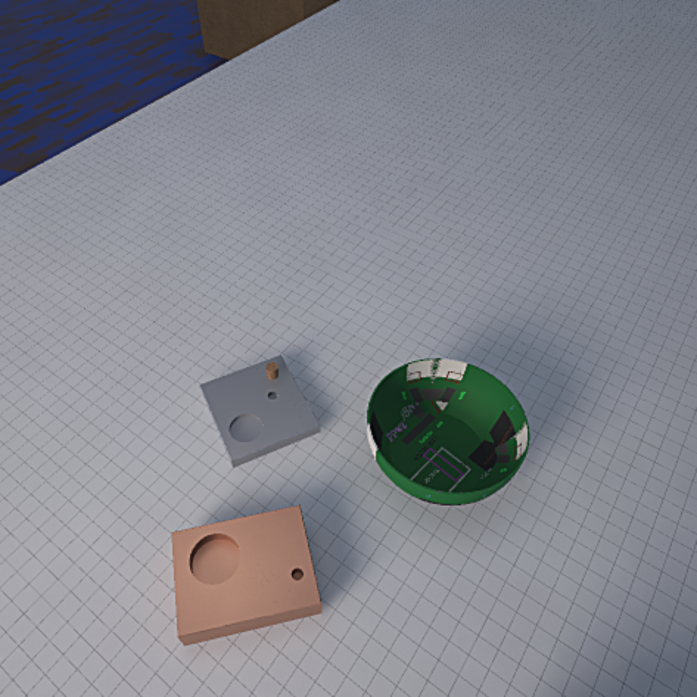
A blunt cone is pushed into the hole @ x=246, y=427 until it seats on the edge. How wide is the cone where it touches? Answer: 2.1cm.
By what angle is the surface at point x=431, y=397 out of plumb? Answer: 37°.
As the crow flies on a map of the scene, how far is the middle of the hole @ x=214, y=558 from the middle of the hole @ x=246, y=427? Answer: 8.3cm.
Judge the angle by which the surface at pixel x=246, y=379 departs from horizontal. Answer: 0°.
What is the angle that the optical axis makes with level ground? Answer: 50°.
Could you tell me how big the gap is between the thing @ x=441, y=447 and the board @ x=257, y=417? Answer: 3.4cm.
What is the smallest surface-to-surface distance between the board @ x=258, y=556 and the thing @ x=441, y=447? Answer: 4.8cm.
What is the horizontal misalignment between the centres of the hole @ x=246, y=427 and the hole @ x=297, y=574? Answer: 9.7cm.
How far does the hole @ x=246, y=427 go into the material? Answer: 0.3cm.
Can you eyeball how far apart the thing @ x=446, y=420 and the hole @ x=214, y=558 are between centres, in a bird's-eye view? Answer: 14.1cm.
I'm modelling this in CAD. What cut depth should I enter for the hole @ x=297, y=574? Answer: 0.6cm.
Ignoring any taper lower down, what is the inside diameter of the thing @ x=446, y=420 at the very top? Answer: 8.6cm.
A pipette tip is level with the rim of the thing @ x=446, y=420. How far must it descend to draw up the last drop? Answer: 3.5cm.
